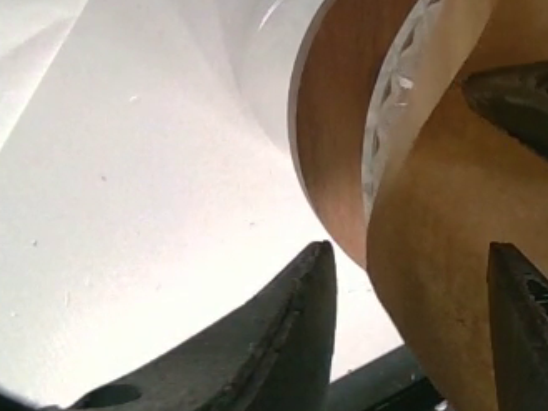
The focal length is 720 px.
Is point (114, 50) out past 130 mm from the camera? Yes
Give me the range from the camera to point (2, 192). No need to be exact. Roughly 31 cm.
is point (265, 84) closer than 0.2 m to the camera No
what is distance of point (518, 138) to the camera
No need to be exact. It's about 15 cm away.
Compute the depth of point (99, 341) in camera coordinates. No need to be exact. It's 33 cm away.
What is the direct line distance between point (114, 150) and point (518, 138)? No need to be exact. Roughly 20 cm in a straight line.
